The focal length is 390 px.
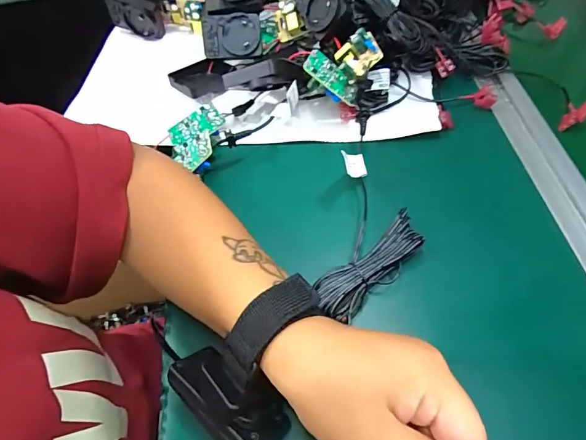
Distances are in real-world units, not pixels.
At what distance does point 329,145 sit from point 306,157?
25 millimetres

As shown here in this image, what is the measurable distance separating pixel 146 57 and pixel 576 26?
785 millimetres

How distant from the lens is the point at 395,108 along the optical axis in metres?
0.37

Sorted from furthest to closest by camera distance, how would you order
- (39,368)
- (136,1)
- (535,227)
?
1. (136,1)
2. (535,227)
3. (39,368)

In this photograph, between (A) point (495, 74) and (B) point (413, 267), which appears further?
(A) point (495, 74)

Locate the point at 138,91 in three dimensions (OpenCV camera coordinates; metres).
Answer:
(-0.211, -0.178, 0.569)

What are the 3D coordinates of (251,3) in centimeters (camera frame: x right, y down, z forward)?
(-4.0, -21.5, 39.9)

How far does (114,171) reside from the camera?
25.1 centimetres

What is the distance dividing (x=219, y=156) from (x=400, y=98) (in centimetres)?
17.9

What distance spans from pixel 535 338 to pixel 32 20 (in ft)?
3.51

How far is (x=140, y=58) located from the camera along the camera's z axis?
530 mm

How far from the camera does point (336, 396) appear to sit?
0.573 feet

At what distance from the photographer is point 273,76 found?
0.33 m

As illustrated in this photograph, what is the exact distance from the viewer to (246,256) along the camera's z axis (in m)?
0.23

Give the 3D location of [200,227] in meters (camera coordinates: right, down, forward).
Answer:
(-0.054, 0.005, 0.240)

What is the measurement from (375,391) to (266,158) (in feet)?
0.78

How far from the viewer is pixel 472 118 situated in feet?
1.13

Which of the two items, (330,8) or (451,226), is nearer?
(451,226)

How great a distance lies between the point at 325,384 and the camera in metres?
0.18

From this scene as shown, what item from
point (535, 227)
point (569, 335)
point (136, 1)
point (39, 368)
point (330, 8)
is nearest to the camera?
point (39, 368)

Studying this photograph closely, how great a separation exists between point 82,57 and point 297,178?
32.40 inches

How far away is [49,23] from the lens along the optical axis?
0.88 meters

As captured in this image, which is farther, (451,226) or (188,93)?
(188,93)
